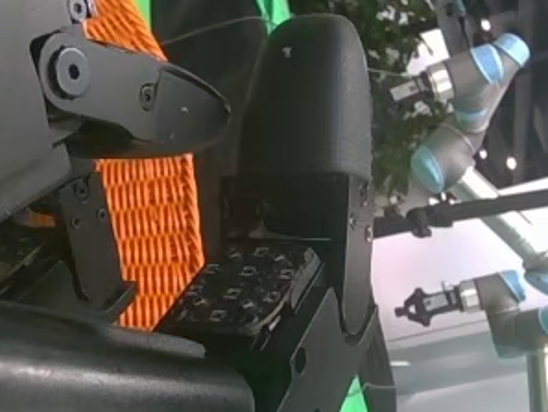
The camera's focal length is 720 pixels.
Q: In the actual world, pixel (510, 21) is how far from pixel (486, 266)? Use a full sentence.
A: Taking depth into account, pixel (510, 21) and pixel (486, 266) are 411.7 cm apart.
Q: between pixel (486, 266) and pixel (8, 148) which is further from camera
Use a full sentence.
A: Between pixel (486, 266) and pixel (8, 148), the greater distance from the camera belongs to pixel (486, 266).
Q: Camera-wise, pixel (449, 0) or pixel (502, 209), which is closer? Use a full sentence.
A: Looking at pixel (449, 0) and pixel (502, 209), the camera sits closer to pixel (502, 209).
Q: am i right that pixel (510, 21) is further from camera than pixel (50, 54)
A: yep
